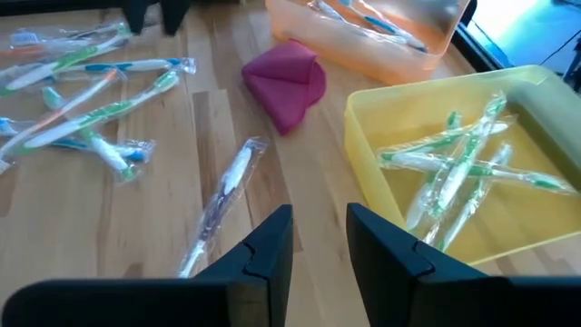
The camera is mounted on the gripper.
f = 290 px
Work out how far the yellow plastic bin at <525, 216> is from the camera's viewpoint. Give it in centimeters. Roughly is fine. Number only. 31
In this wrist-cam shot, is the yellow plastic bin at <525, 216> right of the fingers? yes
How far across, left or right, is the toothbrush at <113, 110> from the jaws (centimeters)? Roughly is fine. Number only. Count right as positive. -23
Homework: in the wrist camera image, how far above or below the gripper axis is the yellow plastic bin at <525, 216> (centimeters)? Roughly is fine. Number only. Use signs: + is up. -10
remaining end effector advance to the toothbrush at <113, 110> (centimeters)? Roughly is fine. Number only. 25
